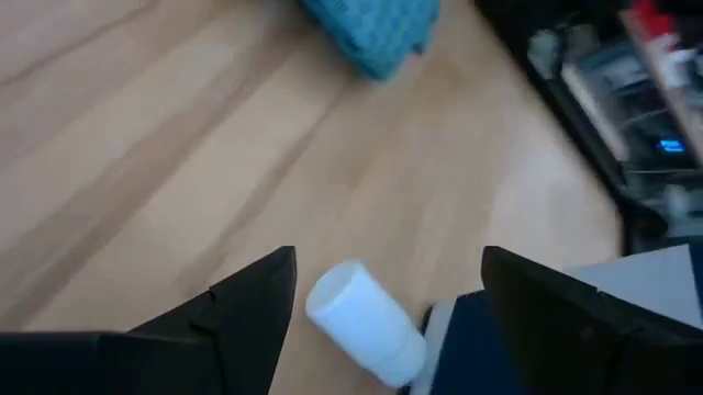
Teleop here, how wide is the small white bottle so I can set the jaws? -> 1.6 in
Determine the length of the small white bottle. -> 3.3 in
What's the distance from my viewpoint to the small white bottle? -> 7.4 in
